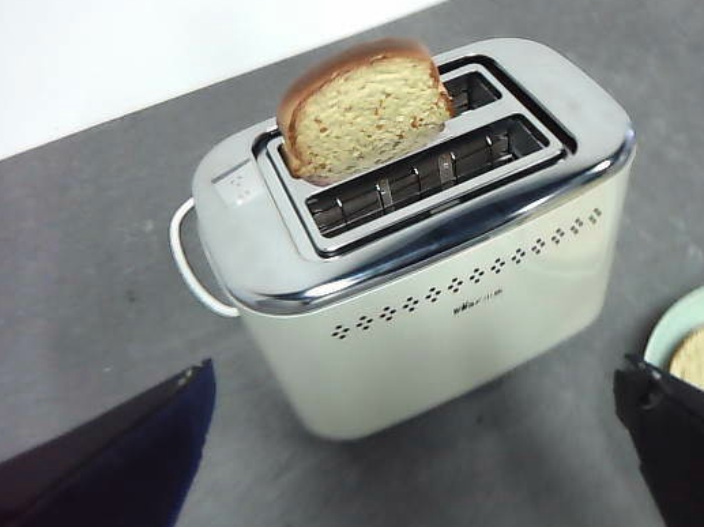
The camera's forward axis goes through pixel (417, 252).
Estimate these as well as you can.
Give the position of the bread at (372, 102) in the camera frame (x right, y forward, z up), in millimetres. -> [-26, 363, 88]
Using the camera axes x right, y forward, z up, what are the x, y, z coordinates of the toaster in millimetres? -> [-12, 320, -18]
